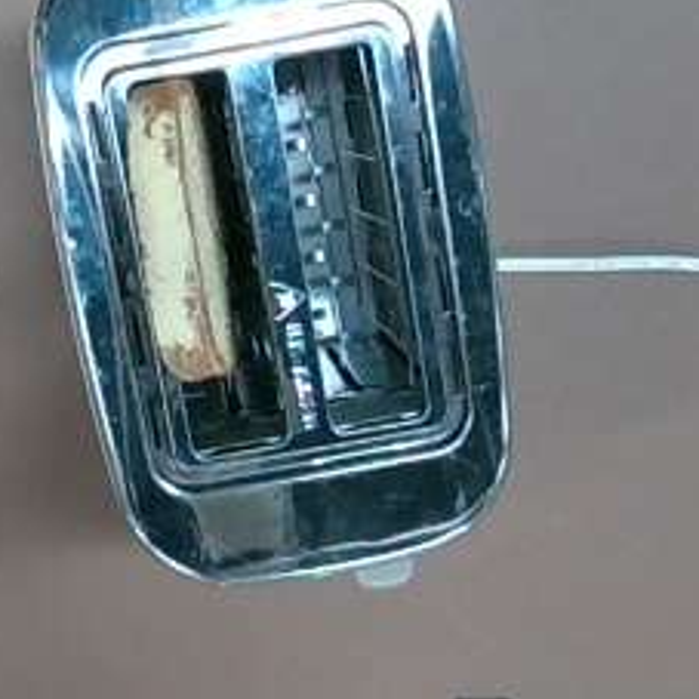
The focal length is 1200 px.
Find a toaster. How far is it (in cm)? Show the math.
Position in the image: (247, 63)
Endpoints: (65, 277), (485, 213)
Span in the image = √((485 − 65)² + (277 − 213)²) = 425 px
Physical span ≈ 15.3 cm
Depth = focal length × physical span ÷ span in the image = 1200 × 15.3 ÷ 425 = 43.2 cm
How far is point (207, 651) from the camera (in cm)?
64.0
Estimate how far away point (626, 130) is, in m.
0.602
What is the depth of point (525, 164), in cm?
60.4
